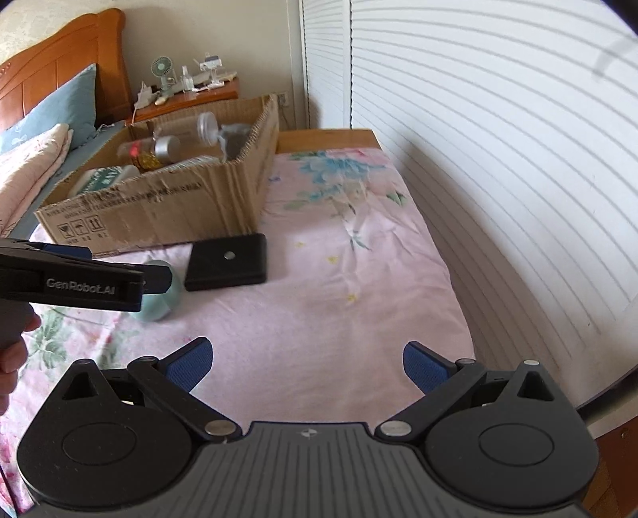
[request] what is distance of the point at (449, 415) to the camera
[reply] 2.5 inches
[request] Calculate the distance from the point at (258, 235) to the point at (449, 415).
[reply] 8.4 inches
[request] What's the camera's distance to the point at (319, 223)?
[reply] 10.5 inches
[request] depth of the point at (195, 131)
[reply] 14.7 inches
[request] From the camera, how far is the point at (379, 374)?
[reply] 6.6 inches
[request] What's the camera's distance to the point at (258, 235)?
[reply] 9.9 inches
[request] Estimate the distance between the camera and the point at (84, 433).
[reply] 1.7 inches
